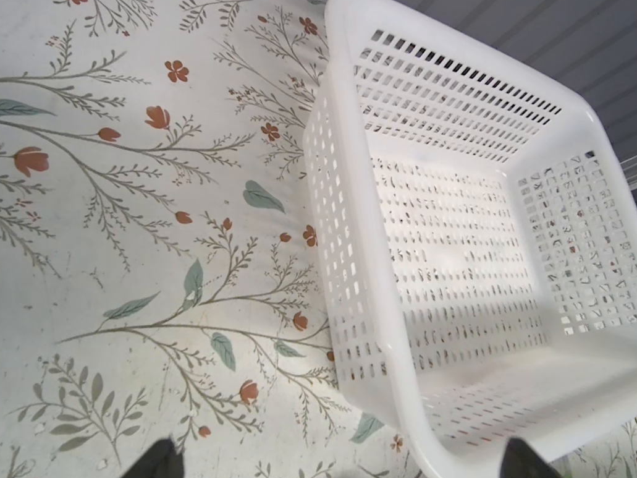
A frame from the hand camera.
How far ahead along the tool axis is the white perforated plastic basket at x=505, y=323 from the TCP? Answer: 25.0 centimeters
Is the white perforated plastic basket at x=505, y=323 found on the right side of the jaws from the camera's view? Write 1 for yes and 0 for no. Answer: 1
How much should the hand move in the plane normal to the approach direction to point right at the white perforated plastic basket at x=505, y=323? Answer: right 15.9 centimeters / down 16.9 centimeters
